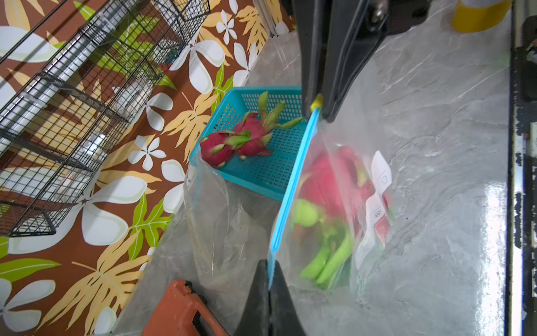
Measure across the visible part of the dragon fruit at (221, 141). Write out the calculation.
True span ≈ 7.2 cm
Edges: (214, 133), (234, 154)
Apparent span = √((234 − 214)² + (154 − 133)²) = 29 px
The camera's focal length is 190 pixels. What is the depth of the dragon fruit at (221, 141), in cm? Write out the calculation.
Distance = focal length × true span ÷ apparent span = 190 × 7.2 ÷ 29 = 47.2 cm
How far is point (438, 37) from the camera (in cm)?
47.1
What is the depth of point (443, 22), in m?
0.483
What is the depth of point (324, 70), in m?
0.109
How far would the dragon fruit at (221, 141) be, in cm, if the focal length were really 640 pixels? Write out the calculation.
Distance = focal length × true span ÷ apparent span = 640 × 7.2 ÷ 29 = 158.9 cm
